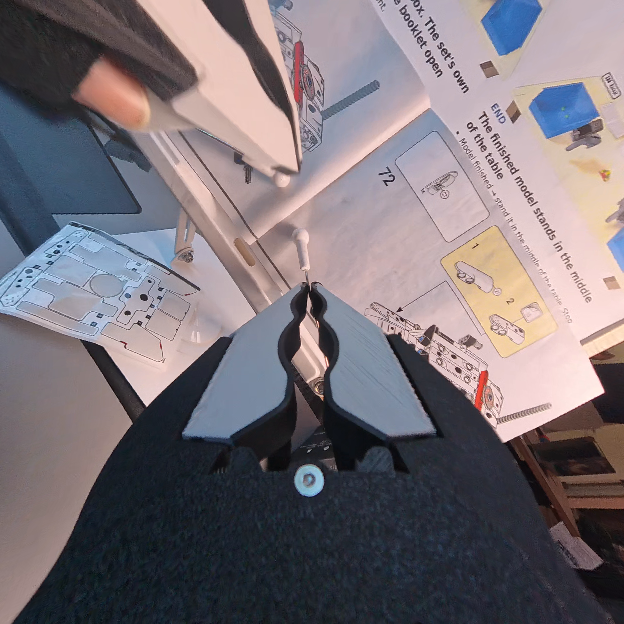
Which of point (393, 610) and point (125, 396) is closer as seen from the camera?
point (393, 610)

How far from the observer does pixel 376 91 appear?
0.137m

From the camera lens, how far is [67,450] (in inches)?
7.28

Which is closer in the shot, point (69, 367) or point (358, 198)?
point (358, 198)

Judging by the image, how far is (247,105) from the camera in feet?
0.282

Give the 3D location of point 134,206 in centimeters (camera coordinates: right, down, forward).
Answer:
(-20.6, -12.2, 30.4)

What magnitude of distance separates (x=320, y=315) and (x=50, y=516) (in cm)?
21.9

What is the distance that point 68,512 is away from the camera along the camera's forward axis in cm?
17.4

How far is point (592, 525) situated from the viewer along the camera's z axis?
8.227 ft

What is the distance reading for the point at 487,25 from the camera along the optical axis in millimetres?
131

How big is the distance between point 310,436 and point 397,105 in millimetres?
337

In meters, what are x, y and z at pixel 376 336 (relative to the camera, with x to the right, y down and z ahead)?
(0.024, 0.009, 0.096)

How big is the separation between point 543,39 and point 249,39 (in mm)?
149

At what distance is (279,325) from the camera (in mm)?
101

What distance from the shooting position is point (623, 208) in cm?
13.5

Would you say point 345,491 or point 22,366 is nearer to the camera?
point 345,491

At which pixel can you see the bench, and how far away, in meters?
(40, 388), 0.189 meters

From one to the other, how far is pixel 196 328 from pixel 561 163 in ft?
1.010
